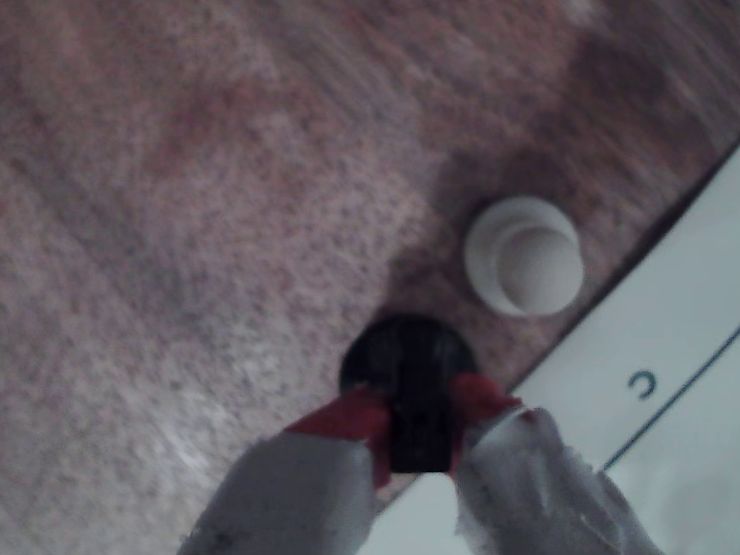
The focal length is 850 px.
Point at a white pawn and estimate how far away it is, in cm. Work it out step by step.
Location: (522, 260)
Opposite edges: (517, 196), (528, 316)
Size in the image = sqrt((528 - 517)**2 + (316 - 196)**2) = 121 px
Physical size ~ 1.9 cm
Distance = focal length * physical size / size in the image = 850 * 1.9 / 121 = 13.3 cm
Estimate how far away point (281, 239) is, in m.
0.14
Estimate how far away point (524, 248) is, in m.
0.13
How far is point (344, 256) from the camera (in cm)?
13.8
